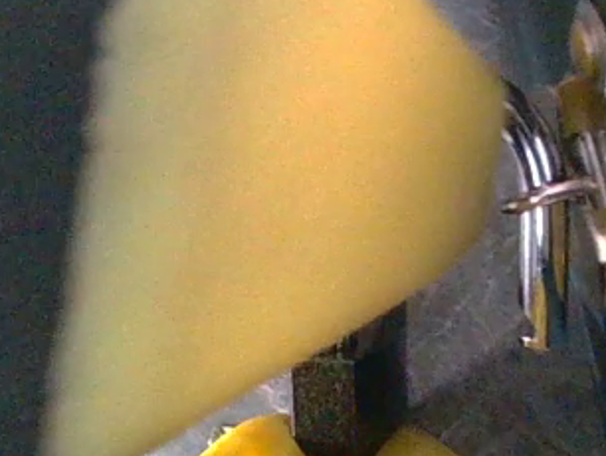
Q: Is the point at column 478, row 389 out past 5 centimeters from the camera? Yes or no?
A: yes
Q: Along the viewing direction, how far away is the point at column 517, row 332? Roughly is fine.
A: Maybe 11 centimeters.
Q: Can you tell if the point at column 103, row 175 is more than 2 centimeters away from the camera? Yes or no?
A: yes
